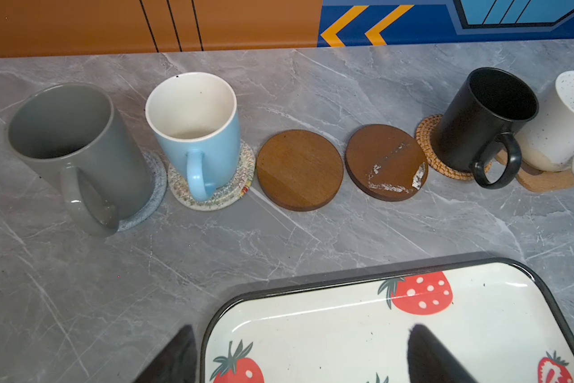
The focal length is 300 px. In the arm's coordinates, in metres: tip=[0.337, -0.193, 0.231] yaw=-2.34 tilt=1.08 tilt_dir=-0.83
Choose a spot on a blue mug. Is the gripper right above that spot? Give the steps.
Blue mug: at (190, 109)
Spot straight below the gripper: (274, 380)
Error right in the picture: about -0.105 m
Error up in the picture: about 0.224 m
Picture right, in the arm's axes = (cos(yaw), sin(yaw)) = (cos(-2.34), sin(-2.34)) = (-0.696, -0.718)
Picture up, in the arm's axes = (-sin(yaw), cos(yaw)) = (0.718, -0.696)
Move = error right * picture right + error up * picture up = -0.105 * (-0.696, -0.718) + 0.224 * (0.718, -0.696) = (0.234, -0.081) m
New position = tip + move = (0.337, -0.193) + (0.234, -0.081) = (0.571, -0.274) m
Distance to move = sqrt(0.234^2 + (-0.081)^2) = 0.248 m
Lined up (within 0.02 m)? 0.248 >= 0.02, so no
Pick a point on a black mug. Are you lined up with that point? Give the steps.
Black mug: at (486, 121)
Spot straight below the gripper: (274, 380)
Error right in the picture: about 0.218 m
Error up in the picture: about 0.219 m
Picture right, in the arm's axes = (cos(yaw), sin(yaw)) = (cos(-2.34), sin(-2.34)) = (-0.696, -0.718)
Picture up, in the arm's axes = (-sin(yaw), cos(yaw)) = (0.718, -0.696)
Move = error right * picture right + error up * picture up = 0.218 * (-0.696, -0.718) + 0.219 * (0.718, -0.696) = (0.006, -0.309) m
New position = tip + move = (0.337, -0.193) + (0.006, -0.309) = (0.343, -0.502) m
Distance to move = sqrt(0.006^2 + (-0.309)^2) = 0.309 m
Lined up (within 0.02 m)? 0.309 >= 0.02, so no
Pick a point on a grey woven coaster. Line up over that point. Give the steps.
Grey woven coaster: at (160, 169)
Spot straight below the gripper: (274, 380)
Error right in the picture: about -0.147 m
Error up in the picture: about 0.200 m
Picture right, in the arm's axes = (cos(yaw), sin(yaw)) = (cos(-2.34), sin(-2.34)) = (-0.696, -0.718)
Picture up, in the arm's axes = (-sin(yaw), cos(yaw)) = (0.718, -0.696)
Move = error right * picture right + error up * picture up = -0.147 * (-0.696, -0.718) + 0.200 * (0.718, -0.696) = (0.246, -0.034) m
New position = tip + move = (0.337, -0.193) + (0.246, -0.034) = (0.583, -0.227) m
Distance to move = sqrt(0.246^2 + (-0.034)^2) = 0.248 m
Lined up to begin with (within 0.02 m)? 0.248 >= 0.02, so no
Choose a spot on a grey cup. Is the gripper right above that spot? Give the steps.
Grey cup: at (67, 135)
Spot straight below the gripper: (274, 380)
Error right in the picture: about -0.211 m
Error up in the picture: about 0.182 m
Picture right, in the arm's axes = (cos(yaw), sin(yaw)) = (cos(-2.34), sin(-2.34)) = (-0.696, -0.718)
Picture up, in the arm's axes = (-sin(yaw), cos(yaw)) = (0.718, -0.696)
Move = error right * picture right + error up * picture up = -0.211 * (-0.696, -0.718) + 0.182 * (0.718, -0.696) = (0.278, 0.025) m
New position = tip + move = (0.337, -0.193) + (0.278, 0.025) = (0.615, -0.168) m
Distance to move = sqrt(0.278^2 + 0.025^2) = 0.279 m
Lined up (within 0.02 m)? 0.279 >= 0.02, so no
